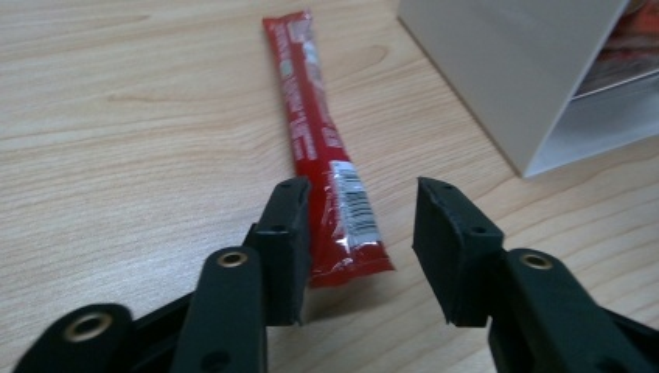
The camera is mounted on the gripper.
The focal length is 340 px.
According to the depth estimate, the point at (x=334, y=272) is 4.4 in from the camera.
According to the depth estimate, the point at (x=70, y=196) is 4.8 in from the camera.
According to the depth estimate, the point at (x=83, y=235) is 4.6 in from the camera.
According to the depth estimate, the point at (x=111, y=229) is 4.7 in from the camera.
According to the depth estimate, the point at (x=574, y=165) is 6.2 in from the camera.
